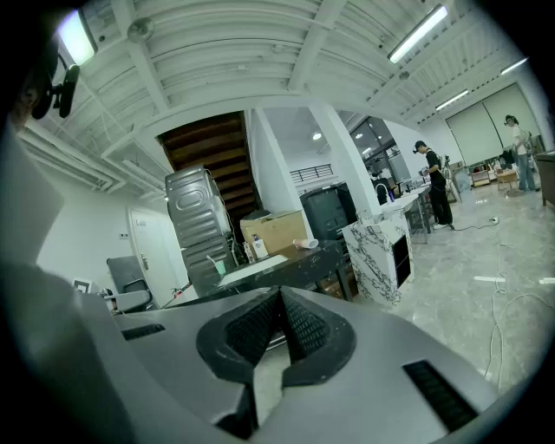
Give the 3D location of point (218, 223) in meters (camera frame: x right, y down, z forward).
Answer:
(-0.637, -0.001, 1.291)

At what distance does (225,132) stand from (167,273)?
129.06 inches

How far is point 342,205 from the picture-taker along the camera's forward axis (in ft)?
5.62

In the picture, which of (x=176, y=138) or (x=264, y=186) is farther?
(x=264, y=186)

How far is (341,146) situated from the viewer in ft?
4.89

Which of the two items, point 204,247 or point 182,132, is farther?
point 182,132

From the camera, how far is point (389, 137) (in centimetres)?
423.3

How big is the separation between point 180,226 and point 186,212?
156 mm

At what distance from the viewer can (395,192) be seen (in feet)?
8.67

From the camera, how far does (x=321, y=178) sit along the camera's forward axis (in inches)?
232.12

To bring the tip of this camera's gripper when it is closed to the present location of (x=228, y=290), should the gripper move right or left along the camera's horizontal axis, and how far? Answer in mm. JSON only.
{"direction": "left", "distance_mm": 230}

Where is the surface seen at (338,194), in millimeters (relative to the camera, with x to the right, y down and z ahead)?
(888, -430, 1834)

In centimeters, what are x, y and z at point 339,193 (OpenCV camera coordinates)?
(90.4, -44.4, 183.6)

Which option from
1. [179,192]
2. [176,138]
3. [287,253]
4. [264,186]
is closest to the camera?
[287,253]

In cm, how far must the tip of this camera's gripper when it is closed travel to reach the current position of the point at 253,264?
92.0

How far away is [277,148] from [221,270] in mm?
1452

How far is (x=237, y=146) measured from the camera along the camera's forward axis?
2.02 meters

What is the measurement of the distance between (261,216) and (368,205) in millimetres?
1491

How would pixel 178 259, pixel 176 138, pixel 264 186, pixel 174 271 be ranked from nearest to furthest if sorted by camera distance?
pixel 176 138 < pixel 264 186 < pixel 174 271 < pixel 178 259

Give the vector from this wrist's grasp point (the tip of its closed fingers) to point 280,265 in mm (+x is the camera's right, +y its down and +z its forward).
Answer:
(14, 166, 551)

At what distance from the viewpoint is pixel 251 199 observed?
301.2 centimetres

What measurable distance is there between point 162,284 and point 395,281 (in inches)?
150.81

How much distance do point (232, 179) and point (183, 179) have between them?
1.33m

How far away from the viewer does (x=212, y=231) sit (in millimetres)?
1269

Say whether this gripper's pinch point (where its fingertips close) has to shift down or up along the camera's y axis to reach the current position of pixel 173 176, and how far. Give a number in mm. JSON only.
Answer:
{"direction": "up", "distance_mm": 584}

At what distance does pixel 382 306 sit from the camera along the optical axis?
3.122 ft

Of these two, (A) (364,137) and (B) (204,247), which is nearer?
(B) (204,247)
